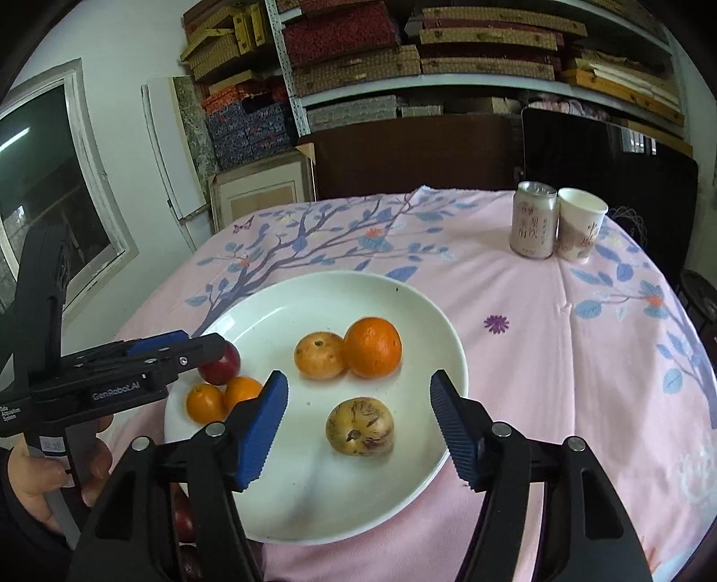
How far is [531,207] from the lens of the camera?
27.3cm

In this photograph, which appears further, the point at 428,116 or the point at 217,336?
the point at 428,116

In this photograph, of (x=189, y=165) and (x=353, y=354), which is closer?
(x=353, y=354)

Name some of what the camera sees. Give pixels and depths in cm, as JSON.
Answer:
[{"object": "paper cup", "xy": [580, 225], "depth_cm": 24.8}, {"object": "pale orange fruit", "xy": [319, 355], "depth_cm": 21.1}, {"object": "can", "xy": [534, 220], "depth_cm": 27.8}, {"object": "bright orange", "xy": [373, 340], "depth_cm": 19.6}, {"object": "speckled yellow fruit", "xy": [360, 428], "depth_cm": 14.9}]

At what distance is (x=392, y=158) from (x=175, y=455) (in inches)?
45.27

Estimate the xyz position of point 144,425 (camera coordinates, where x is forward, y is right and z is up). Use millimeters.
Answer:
(213, -238, -132)

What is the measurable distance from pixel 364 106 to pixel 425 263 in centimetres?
98.0

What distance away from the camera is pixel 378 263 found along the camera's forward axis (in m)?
0.363

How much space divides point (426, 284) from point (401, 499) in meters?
0.235

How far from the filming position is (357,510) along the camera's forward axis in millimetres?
130

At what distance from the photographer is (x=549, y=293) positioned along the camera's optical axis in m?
0.257

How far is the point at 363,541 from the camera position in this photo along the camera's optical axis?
0.127 m

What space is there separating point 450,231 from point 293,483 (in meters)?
0.379

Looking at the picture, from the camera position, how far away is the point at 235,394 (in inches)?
7.50

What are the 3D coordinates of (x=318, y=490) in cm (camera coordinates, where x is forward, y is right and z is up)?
(15.4, -2.8, -12.5)

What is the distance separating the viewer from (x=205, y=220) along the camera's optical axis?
1.355 meters

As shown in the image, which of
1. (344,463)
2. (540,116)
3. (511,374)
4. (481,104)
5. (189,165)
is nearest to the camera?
(344,463)

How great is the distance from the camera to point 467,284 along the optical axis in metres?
0.297
